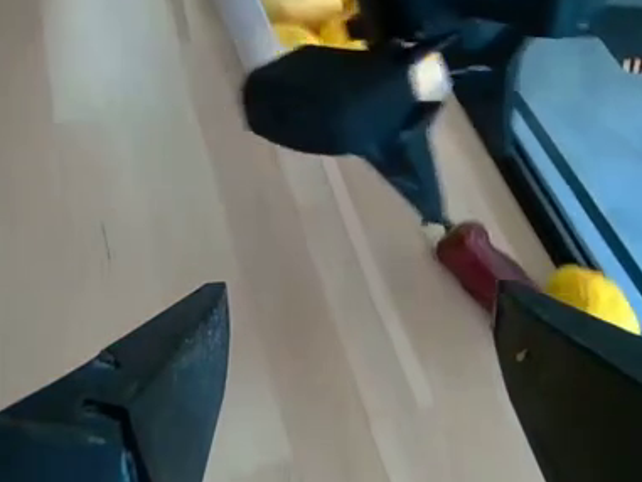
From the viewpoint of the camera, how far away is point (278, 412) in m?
0.30

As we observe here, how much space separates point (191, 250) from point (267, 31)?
0.16m

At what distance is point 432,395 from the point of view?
332 millimetres

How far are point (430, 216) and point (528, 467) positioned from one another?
0.542 ft

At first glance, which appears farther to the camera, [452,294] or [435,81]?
[452,294]

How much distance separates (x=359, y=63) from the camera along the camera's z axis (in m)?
0.21

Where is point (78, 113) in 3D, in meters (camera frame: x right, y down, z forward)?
(-0.161, -0.084, 0.355)

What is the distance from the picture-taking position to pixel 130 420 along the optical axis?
2.49 inches

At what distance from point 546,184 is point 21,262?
377 millimetres

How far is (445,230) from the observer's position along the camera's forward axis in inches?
15.33

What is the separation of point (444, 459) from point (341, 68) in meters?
0.23

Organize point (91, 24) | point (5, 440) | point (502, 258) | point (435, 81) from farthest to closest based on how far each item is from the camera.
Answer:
point (91, 24)
point (502, 258)
point (435, 81)
point (5, 440)

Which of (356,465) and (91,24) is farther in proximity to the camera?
(91,24)

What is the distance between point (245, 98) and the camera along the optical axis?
8.84 inches

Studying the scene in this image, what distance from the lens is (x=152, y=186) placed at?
0.34m

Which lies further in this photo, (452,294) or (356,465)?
(452,294)

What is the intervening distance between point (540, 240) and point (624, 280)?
154.1 centimetres

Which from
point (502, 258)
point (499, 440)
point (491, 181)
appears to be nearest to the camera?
point (499, 440)

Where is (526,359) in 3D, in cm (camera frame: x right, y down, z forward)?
(3.4, 2.0, 9.3)

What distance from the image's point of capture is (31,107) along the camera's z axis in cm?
34.7

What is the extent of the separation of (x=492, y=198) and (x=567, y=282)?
0.316 feet

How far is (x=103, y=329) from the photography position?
290mm

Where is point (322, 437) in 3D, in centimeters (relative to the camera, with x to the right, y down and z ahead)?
(0.1, 10.5, 29.8)
